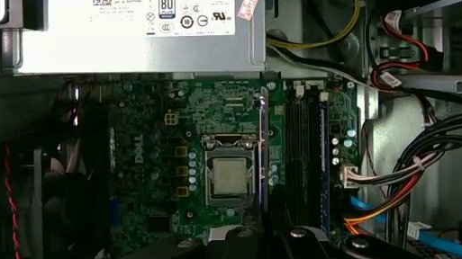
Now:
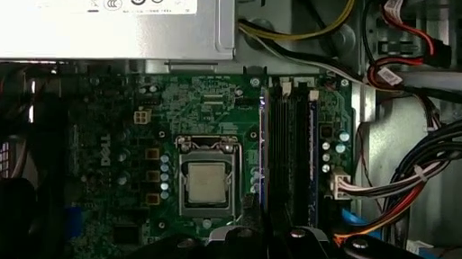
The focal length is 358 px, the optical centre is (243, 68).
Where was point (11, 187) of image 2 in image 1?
[74, 179]
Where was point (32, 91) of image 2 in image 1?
[76, 97]
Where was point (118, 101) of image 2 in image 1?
[149, 104]
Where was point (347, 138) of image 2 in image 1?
[353, 134]
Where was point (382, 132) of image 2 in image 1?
[384, 128]
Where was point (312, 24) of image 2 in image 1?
[321, 33]
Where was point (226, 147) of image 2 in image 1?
[246, 144]
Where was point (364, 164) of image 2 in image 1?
[369, 156]
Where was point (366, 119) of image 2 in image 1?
[370, 116]
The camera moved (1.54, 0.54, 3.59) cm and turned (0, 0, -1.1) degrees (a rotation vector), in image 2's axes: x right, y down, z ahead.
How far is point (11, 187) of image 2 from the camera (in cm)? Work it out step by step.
Match in image 1: (74, 179)
Lens distortion: small
Without the rotation = (74, 179) rotated by (0, 0, 1.1) degrees = (72, 176)
Parallax in x = 72 - 11 = 61 px
Pixels from centre = 72 - 243 = -171 px
Depth = (focal length * move right - pixels from centre * move ahead) / parallax = (358 * 1.54 - (-171) * 3.59) / 61 = (551.32 - (-613.89)) / 61 = 1165.21 / 61 = 19.1 cm
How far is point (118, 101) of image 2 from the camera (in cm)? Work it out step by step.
Match in image 1: (149, 104)
Lens distortion: small
Without the rotation = (149, 104) rotated by (0, 0, 1.1) degrees = (148, 102)
Parallax in x = 148 - 118 = 30 px
Pixels from centre = 148 - 243 = -95 px
Depth = (focal length * move right - pixels from centre * move ahead) / parallax = (358 * 1.54 - (-95) * 3.59) / 30 = (551.32 - (-341.05)) / 30 = 892.37 / 30 = 29.7 cm
